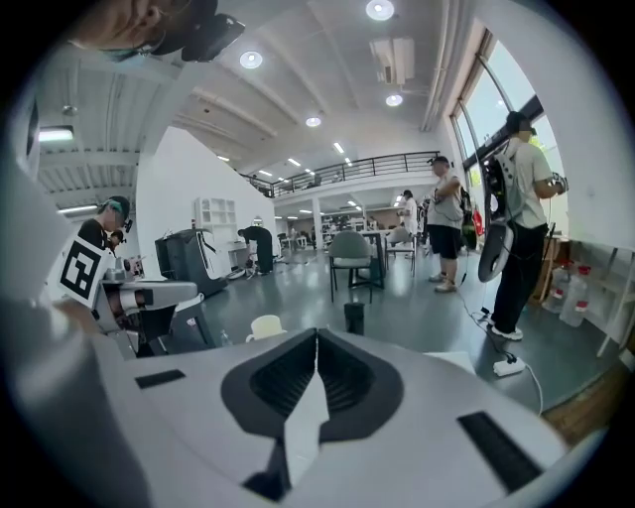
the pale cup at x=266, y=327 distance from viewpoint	39 centimetres
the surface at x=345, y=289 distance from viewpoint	202 centimetres
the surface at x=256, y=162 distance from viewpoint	726 centimetres
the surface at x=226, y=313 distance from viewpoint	155 centimetres
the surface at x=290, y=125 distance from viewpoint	576 centimetres
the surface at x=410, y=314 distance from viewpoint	125 centimetres
